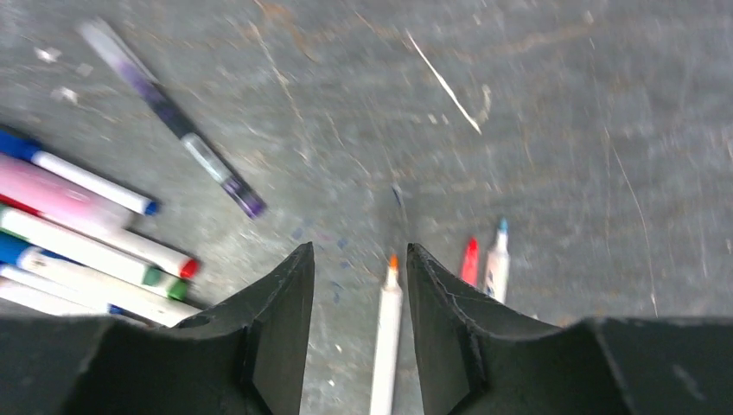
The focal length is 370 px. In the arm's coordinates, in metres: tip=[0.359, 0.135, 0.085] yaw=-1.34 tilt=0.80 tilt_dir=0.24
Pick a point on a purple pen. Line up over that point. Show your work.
Purple pen: pixel (98, 34)
Spot straight below the gripper: (362, 225)
Error right in the image ~ -0.154 m
Error up in the image ~ 0.111 m
Image right, in the arm's axes = (cos(yaw), sin(yaw)) = (cos(-1.34), sin(-1.34)) = (0.229, -0.973)
Image up, in the arm's axes = (-sin(yaw), cos(yaw)) = (0.973, 0.229)
Move = error right * image right + error up * image up = -0.154 * (0.229, -0.973) + 0.111 * (0.973, 0.229) = (0.073, 0.175) m
Target = tip + move = (0.359, 0.135) + (0.073, 0.175) = (0.432, 0.310) m
Length of the move = sqrt(0.073**2 + 0.175**2) = 0.190 m
Lined up before moving (within 0.02 m)? 0.190 >= 0.02, so no
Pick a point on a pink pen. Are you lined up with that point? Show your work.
Pink pen: pixel (72, 207)
Spot straight below the gripper: (362, 225)
Error right in the image ~ -0.165 m
Error up in the image ~ 0.012 m
Image right, in the arm's axes = (cos(yaw), sin(yaw)) = (cos(-1.34), sin(-1.34)) = (0.229, -0.973)
Image up, in the arm's axes = (-sin(yaw), cos(yaw)) = (0.973, 0.229)
Move = error right * image right + error up * image up = -0.165 * (0.229, -0.973) + 0.012 * (0.973, 0.229) = (-0.026, 0.163) m
Target = tip + move = (0.359, 0.135) + (-0.026, 0.163) = (0.333, 0.298) m
Length of the move = sqrt((-0.026)**2 + 0.163**2) = 0.165 m
Lined up (within 0.02 m)? 0.165 >= 0.02, so no
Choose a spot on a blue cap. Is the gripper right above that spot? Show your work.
Blue cap: pixel (19, 147)
Spot straight below the gripper: (362, 225)
Error right in the image ~ -0.196 m
Error up in the image ~ 0.046 m
Image right, in the arm's axes = (cos(yaw), sin(yaw)) = (cos(-1.34), sin(-1.34)) = (0.229, -0.973)
Image up, in the arm's axes = (-sin(yaw), cos(yaw)) = (0.973, 0.229)
Move = error right * image right + error up * image up = -0.196 * (0.229, -0.973) + 0.046 * (0.973, 0.229) = (0.000, 0.201) m
Target = tip + move = (0.359, 0.135) + (0.000, 0.201) = (0.359, 0.336) m
Length of the move = sqrt(0.000**2 + 0.201**2) = 0.201 m
Lined up (within 0.02 m)? 0.201 >= 0.02, so no
